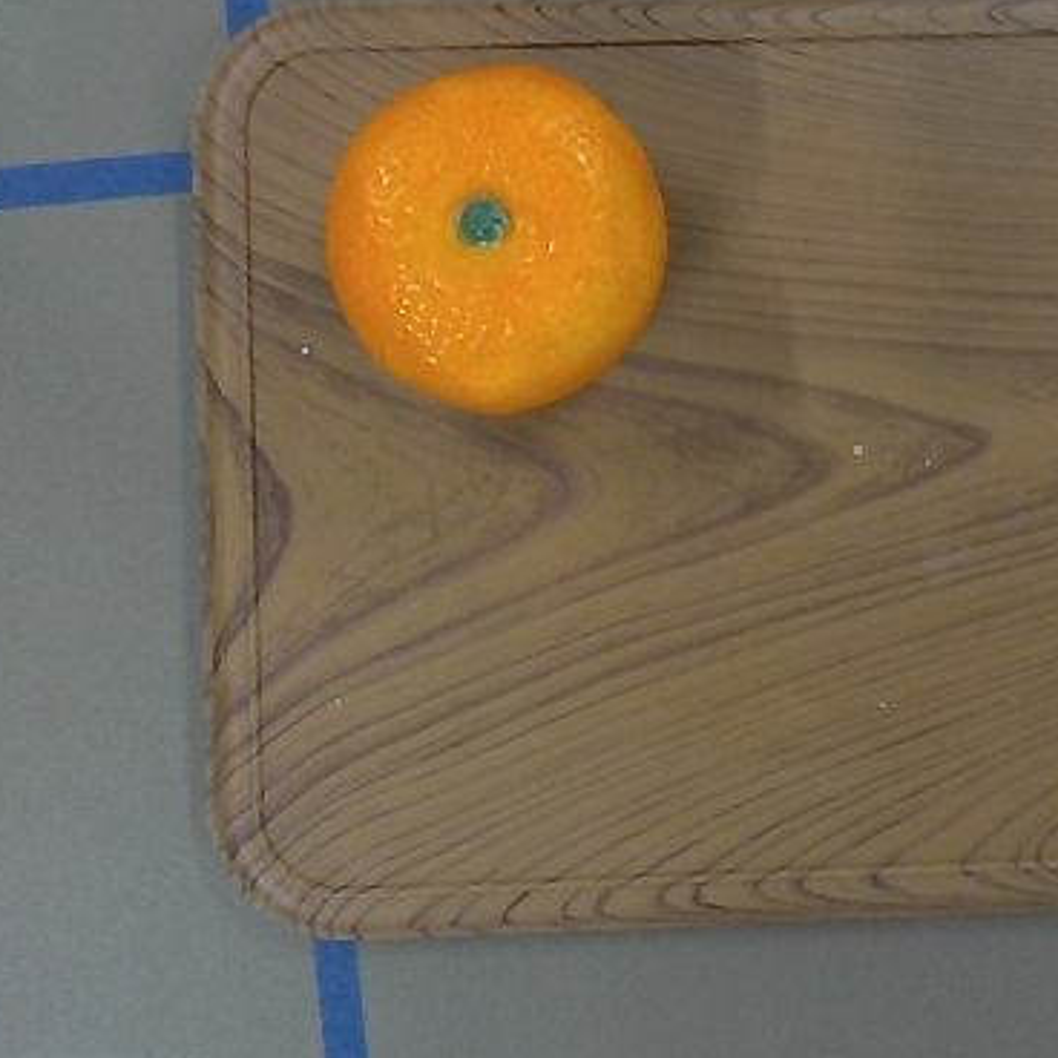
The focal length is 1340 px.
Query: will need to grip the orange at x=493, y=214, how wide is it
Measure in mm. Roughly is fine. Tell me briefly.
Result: 69 millimetres
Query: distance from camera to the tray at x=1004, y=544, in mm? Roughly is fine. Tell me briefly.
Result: I'd say 317 millimetres.
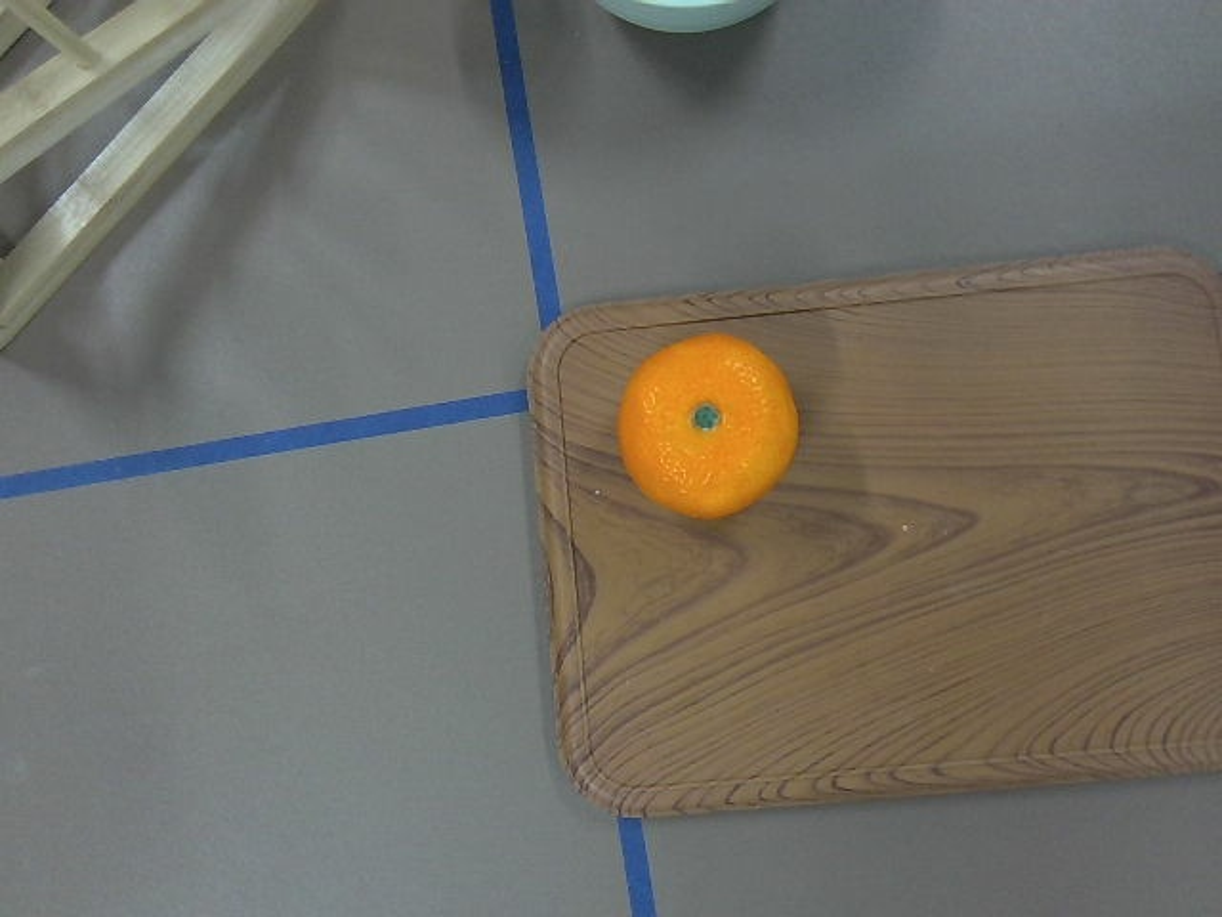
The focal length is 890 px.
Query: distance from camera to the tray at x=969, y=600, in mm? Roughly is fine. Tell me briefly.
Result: I'd say 372 millimetres.
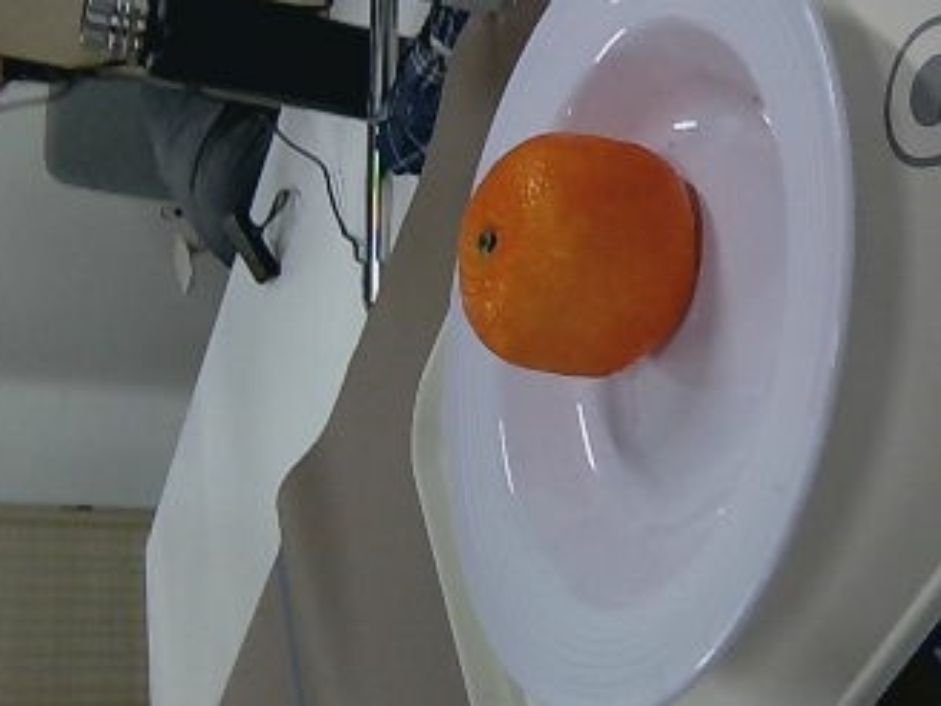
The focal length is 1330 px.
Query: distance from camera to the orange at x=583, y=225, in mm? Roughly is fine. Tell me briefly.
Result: I'd say 361 millimetres.
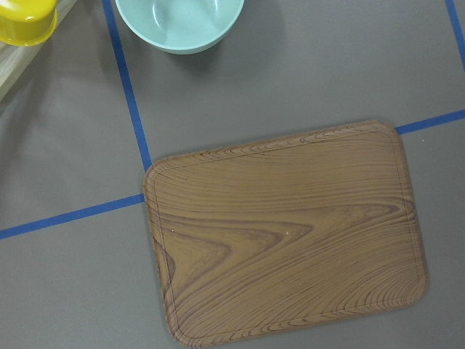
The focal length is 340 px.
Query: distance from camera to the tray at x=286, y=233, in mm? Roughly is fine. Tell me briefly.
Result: I'd say 389 millimetres.
